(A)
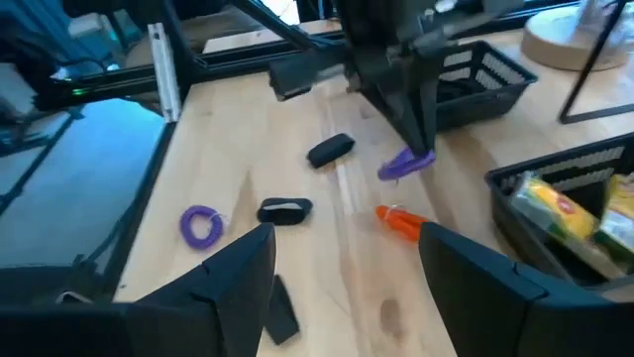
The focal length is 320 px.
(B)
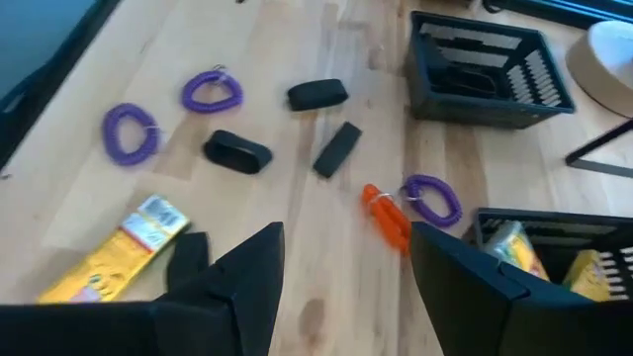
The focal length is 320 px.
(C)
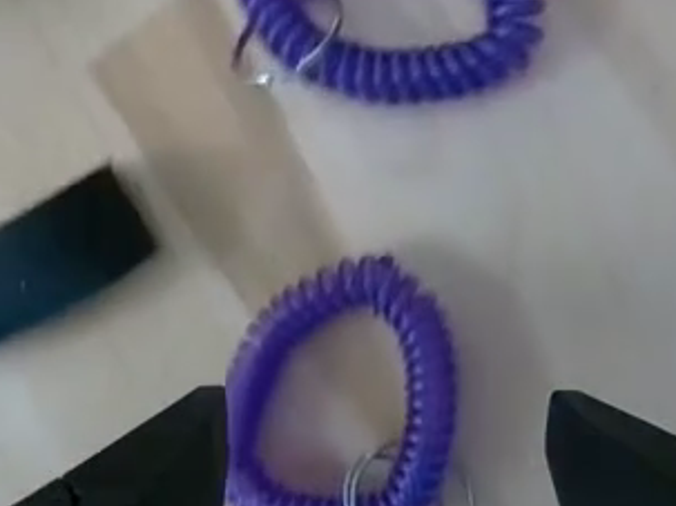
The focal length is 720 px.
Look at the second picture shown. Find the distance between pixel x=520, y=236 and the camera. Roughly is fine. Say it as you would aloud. Twenty-three centimetres
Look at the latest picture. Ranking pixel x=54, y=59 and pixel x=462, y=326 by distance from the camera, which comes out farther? Pixel x=54, y=59
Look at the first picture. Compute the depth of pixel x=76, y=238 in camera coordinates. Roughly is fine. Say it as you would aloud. One hundred forty-two centimetres
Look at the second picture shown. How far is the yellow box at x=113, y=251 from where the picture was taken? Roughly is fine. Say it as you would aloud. Twenty-one centimetres
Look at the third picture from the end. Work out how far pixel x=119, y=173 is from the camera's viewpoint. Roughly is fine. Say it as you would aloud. One hundred sixty-nine centimetres
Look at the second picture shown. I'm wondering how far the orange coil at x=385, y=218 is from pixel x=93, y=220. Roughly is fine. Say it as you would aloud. Twenty-two centimetres
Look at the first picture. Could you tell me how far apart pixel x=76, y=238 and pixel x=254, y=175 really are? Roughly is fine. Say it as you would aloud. One hundred forty-seven centimetres
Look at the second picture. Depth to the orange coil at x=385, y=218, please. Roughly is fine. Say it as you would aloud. Twenty-seven centimetres
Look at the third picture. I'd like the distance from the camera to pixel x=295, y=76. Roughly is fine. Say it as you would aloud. Fifteen centimetres
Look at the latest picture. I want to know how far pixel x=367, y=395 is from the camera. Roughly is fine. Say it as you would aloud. Fourteen centimetres
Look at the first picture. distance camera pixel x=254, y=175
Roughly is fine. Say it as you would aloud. Thirty-nine centimetres
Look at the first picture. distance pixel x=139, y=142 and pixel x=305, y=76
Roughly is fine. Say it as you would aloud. One hundred ninety-seven centimetres
